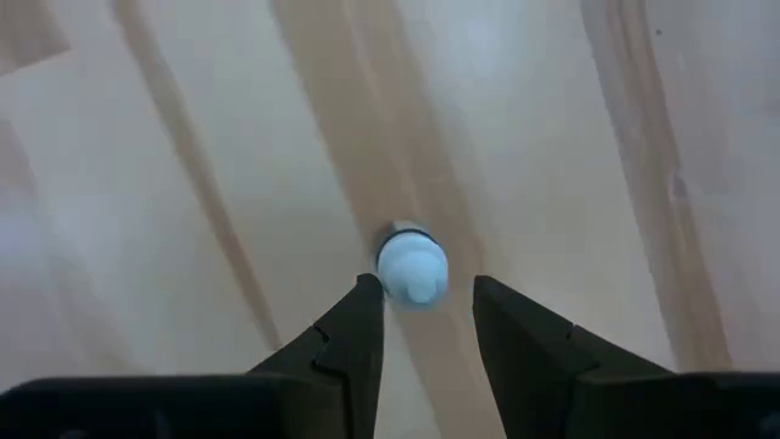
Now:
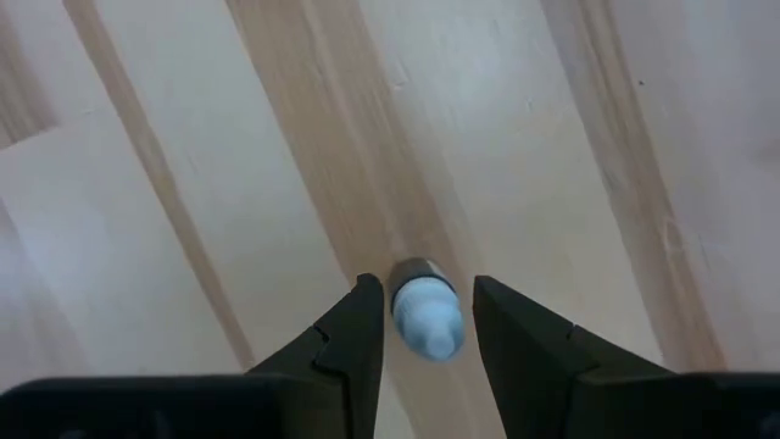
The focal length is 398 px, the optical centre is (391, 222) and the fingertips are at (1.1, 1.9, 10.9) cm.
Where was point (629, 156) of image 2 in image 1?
[642, 110]
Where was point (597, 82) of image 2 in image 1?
[615, 30]
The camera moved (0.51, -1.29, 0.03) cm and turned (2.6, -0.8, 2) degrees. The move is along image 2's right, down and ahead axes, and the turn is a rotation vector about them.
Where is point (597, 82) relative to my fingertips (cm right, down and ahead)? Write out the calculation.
Same point in image 1: (615, 30)
Lens distortion: small
Without the rotation = (615, 30) rotated by (-2.6, 0.8, -2) degrees = (611, 43)
Disparity in y = 43 - 82 = -39 px
Pixels from centre = 43 - 222 = -179 px
Depth = (focal length * move down - pixels from centre * move ahead) / disparity = (398 * (-1.29) - (-179) * 0.03) / (-39) = (-513.42 - (-5.37)) / (-39) = -508.05 / (-39) = 13.0 cm
Right of the camera = (x - centre x) * depth / focal length = (597 - 391) * 13.0 / 398 = 6.7 cm
Down from the camera = (y - centre y) * depth / focal length = (82 - 222) * 13.0 / 398 = -4.6 cm
From the fingertips = (right, down, depth) - fingertips = (6.7, -4.6, 13.0) - (1.1, 1.9, 10.9) = (5.6, -6.5, 2.1) cm
Would closing now pinch that exact spot? no
